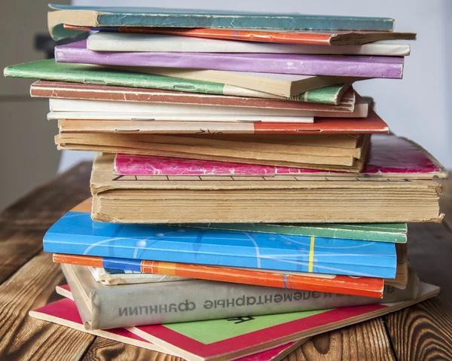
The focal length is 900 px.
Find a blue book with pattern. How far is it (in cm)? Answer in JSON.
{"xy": [221, 246], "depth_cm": 54.3}
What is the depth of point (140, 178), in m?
0.540
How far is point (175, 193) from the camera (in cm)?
53.7
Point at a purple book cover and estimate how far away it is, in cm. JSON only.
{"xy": [242, 61], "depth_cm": 52.3}
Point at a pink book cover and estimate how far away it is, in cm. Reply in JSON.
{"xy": [377, 163], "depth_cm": 57.4}
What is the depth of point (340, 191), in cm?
54.4
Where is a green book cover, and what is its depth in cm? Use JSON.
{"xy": [145, 80], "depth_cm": 53.9}
